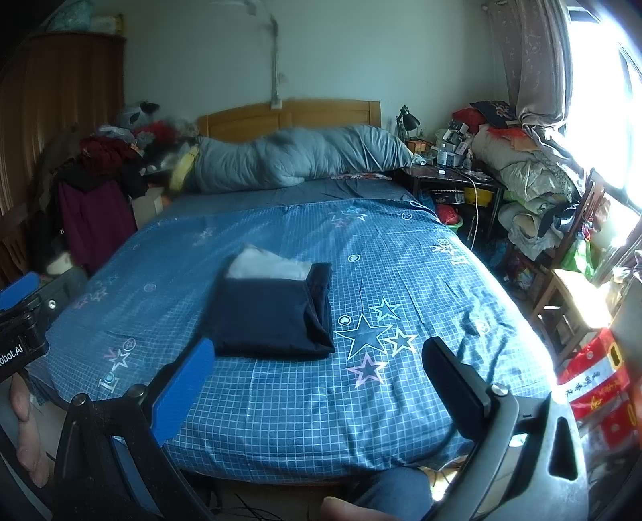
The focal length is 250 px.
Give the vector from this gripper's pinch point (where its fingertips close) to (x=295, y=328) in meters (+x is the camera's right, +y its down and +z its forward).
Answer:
(-0.048, 0.070, 0.339)

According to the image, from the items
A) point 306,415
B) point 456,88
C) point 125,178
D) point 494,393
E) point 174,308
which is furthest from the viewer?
point 456,88

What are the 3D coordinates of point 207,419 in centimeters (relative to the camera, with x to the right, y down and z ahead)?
(-18.2, 23.8, 32.3)

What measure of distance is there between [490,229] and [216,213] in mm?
1789

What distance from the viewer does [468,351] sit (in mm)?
404

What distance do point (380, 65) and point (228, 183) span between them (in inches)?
60.00

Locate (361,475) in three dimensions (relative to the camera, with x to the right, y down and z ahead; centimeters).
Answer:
(6.6, 32.1, 29.3)

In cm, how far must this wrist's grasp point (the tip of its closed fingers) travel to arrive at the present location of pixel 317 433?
28.0

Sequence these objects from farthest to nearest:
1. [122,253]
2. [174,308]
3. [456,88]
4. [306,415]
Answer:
[456,88]
[122,253]
[174,308]
[306,415]

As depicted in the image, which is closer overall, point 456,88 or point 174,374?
point 174,374

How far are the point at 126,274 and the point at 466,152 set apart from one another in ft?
7.09

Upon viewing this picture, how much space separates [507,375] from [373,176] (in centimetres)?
144.3

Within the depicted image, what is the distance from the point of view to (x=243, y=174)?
1.35 m

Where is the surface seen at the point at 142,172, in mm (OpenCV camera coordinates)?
(-1233, -697, 1305)

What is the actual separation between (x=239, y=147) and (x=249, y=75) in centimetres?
76.5

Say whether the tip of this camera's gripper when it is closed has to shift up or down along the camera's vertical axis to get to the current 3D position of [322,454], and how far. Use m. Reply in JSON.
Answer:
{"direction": "down", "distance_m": 0.231}

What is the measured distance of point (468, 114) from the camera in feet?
4.84

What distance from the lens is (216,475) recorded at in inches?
11.00

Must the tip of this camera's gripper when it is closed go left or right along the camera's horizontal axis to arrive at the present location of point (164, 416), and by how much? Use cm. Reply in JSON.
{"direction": "left", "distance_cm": 5.7}

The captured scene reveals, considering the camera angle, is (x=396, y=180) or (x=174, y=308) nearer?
(x=174, y=308)

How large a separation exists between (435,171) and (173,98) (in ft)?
7.16

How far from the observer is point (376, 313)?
0.53m

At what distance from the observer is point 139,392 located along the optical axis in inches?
2.61

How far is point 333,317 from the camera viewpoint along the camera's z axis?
1.739ft

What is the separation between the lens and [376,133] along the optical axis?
4.638 feet

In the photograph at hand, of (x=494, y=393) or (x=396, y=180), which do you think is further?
(x=396, y=180)

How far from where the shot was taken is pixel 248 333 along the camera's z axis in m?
0.45
